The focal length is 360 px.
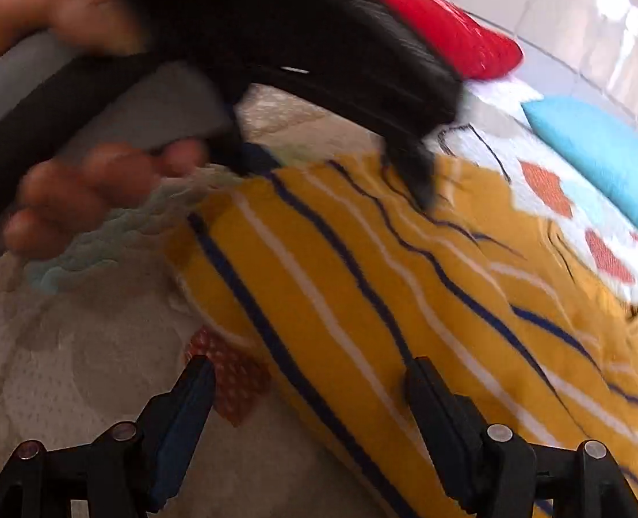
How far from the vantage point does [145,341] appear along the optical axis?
4.86 inches

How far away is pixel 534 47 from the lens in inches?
57.42

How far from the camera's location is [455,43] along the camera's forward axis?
0.60 metres

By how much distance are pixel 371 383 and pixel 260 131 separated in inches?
8.82

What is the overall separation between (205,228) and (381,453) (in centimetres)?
10.4

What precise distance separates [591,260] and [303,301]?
1.113 ft

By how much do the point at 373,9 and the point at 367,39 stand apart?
0.01m

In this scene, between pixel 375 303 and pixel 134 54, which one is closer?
pixel 134 54

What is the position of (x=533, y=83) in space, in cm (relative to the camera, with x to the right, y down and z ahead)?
(123.9, -101.3, 157.2)

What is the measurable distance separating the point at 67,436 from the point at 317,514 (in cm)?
9.2

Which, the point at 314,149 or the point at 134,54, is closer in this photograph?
the point at 134,54

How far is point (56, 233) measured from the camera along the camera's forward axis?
75 millimetres

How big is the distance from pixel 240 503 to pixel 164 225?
0.440 feet

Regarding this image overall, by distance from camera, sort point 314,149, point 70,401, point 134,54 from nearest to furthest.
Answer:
1. point 134,54
2. point 70,401
3. point 314,149

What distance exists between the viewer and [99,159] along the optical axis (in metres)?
0.07

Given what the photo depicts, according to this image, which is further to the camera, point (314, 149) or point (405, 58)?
point (314, 149)

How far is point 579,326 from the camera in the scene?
0.17 m

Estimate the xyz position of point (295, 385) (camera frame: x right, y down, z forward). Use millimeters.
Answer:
(-8, 41, 110)

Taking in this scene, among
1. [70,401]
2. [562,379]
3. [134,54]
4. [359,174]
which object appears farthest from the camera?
[359,174]

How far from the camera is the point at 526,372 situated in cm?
11.9

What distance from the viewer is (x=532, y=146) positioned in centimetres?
44.7

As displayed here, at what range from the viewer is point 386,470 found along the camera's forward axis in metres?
0.10

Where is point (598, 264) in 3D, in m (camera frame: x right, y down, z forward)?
(0.300, 0.004, 0.291)
